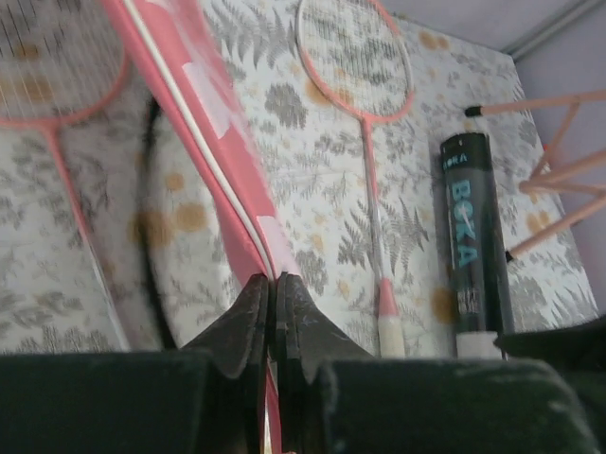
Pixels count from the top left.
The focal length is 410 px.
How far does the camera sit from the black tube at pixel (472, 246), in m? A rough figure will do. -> About 0.51 m from the camera.
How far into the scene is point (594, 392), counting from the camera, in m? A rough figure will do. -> I'd say 0.27 m.
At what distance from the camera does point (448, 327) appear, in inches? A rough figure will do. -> Roughly 20 in from the viewpoint.
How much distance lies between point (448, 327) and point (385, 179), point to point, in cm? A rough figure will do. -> It comes to 20 cm.
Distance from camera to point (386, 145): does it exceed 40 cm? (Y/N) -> Y.
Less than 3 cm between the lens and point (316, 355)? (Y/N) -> N.
